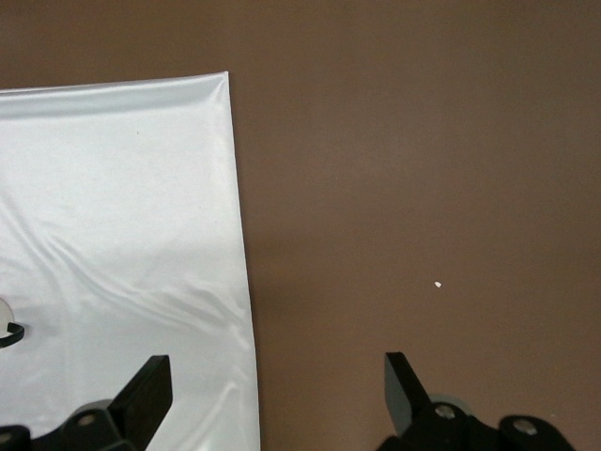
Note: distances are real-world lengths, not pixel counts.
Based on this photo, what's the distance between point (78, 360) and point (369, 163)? Approximately 56.9 cm.
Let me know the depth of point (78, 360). Close to 59.1 cm.
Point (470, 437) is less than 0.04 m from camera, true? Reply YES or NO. NO.
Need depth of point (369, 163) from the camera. About 56.5 cm from the camera.
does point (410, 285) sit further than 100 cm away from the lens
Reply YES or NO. NO.
